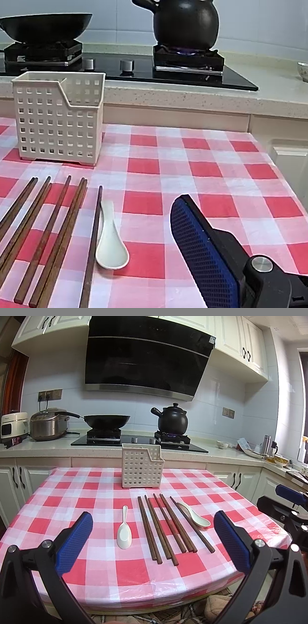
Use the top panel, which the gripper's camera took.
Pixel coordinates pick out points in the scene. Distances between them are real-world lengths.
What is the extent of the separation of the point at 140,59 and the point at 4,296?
0.91m

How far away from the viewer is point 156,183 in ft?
1.63

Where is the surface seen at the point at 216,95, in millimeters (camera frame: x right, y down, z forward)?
(145, -128, 686)

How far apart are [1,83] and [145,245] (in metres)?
0.53

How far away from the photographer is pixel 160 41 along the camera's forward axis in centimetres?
90.8

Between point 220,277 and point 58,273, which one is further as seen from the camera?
point 58,273

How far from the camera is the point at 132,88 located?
2.201 ft

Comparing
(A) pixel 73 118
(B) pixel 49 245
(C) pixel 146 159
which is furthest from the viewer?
(C) pixel 146 159

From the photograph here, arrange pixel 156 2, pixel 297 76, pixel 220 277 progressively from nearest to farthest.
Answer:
pixel 220 277 → pixel 156 2 → pixel 297 76

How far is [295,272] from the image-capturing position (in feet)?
1.09

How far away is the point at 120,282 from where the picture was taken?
30.3cm

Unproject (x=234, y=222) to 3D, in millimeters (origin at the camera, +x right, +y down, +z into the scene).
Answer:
(115, 95, 416)

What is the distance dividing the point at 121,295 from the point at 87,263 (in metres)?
0.06

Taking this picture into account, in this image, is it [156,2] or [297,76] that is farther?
[297,76]

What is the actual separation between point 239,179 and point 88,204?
26.6cm

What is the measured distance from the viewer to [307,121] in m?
0.74

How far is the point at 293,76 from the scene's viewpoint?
3.467 feet

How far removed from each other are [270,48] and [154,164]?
970 millimetres

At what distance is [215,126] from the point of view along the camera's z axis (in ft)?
2.40

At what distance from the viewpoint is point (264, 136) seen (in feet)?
2.48

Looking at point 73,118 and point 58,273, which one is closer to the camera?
point 58,273

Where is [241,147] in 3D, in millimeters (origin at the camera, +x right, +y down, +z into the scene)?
(195, -10, 662)

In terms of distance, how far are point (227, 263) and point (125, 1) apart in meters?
1.22
